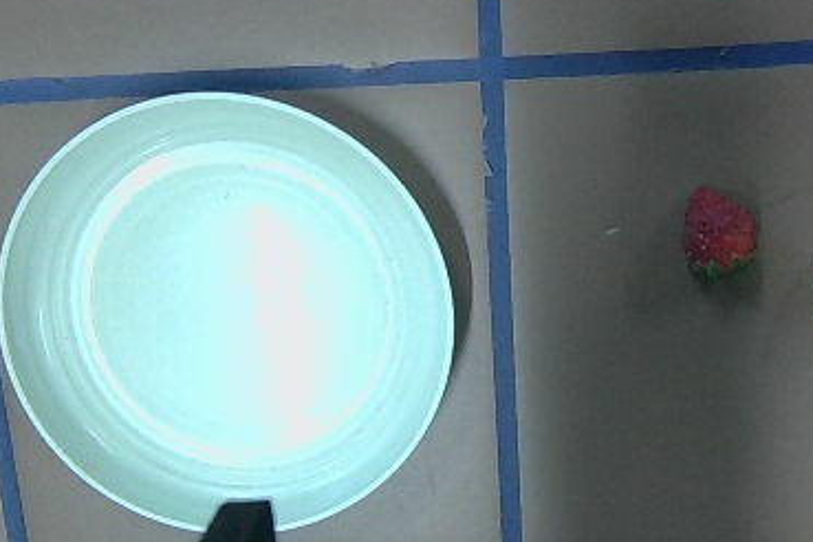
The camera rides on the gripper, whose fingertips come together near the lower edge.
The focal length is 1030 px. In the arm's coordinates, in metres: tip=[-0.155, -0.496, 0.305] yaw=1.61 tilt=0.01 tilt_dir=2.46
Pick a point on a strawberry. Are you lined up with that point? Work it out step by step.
Strawberry: pixel (719, 230)
Going straight down, the gripper lands at: (546, 230)
Offset right in the picture ≈ 0.071 m
Offset up in the picture ≈ 0.003 m
Picture right, in the arm's axes = (cos(yaw), sin(yaw)) = (cos(1.61), sin(1.61)) = (-0.039, 0.999)
Picture up, in the arm's axes = (-sin(yaw), cos(yaw)) = (-0.999, -0.039)
Move = offset right × picture right + offset up × picture up = 0.071 × (-0.039, 0.999) + 0.003 × (-0.999, -0.039) = (-0.006, 0.071) m
New position = tip + move = (-0.155, -0.496) + (-0.006, 0.071) = (-0.161, -0.425) m
Distance to move = √((-0.006)² + 0.071²) = 0.071 m
Lined up (within 0.02 m)? 0.071 ≥ 0.02, so no
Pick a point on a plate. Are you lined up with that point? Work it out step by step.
Plate: pixel (223, 296)
Going straight down, the gripper lands at: (546, 230)
Offset right in the picture ≈ -0.144 m
Offset up in the picture ≈ -0.026 m
Picture right, in the arm's axes = (cos(yaw), sin(yaw)) = (cos(1.61), sin(1.61)) = (-0.039, 0.999)
Picture up, in the arm's axes = (-sin(yaw), cos(yaw)) = (-0.999, -0.039)
Move = offset right × picture right + offset up × picture up = -0.144 × (-0.039, 0.999) + (-0.026) × (-0.999, -0.039) = (0.032, -0.143) m
New position = tip + move = (-0.155, -0.496) + (0.032, -0.143) = (-0.123, -0.639) m
Distance to move = √(0.032² + (-0.143)²) = 0.147 m
Lined up (within 0.02 m)? 0.147 ≥ 0.02, so no
